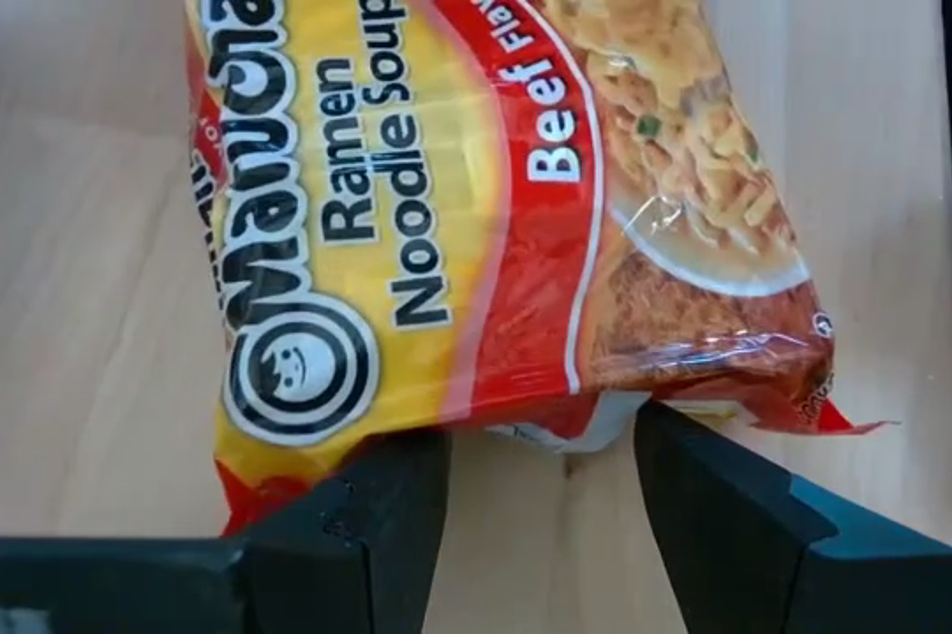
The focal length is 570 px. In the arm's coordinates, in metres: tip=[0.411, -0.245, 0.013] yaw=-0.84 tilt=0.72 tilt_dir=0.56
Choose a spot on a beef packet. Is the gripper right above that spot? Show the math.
Beef packet: pixel (501, 231)
Spot straight below the gripper: (540, 422)
Gap right in the image ≈ -0.012 m
Gap up in the image ≈ 0.024 m
Image right, in the arm's axes = (cos(yaw), sin(yaw)) = (cos(-0.84), sin(-0.84)) = (0.667, -0.745)
Image up, in the arm's axes = (-sin(yaw), cos(yaw)) = (0.745, 0.667)
Move = gap right · image right + gap up · image up = -0.012 · (0.667, -0.745) + 0.024 · (0.745, 0.667) = (0.010, 0.025) m
Goal = tip + move = (0.411, -0.245) + (0.010, 0.025) = (0.421, -0.220) m
Length of the move = √(0.010² + 0.025²) = 0.027 m
Lined up (within 0.02 m)? 0.027 ≥ 0.02, so no
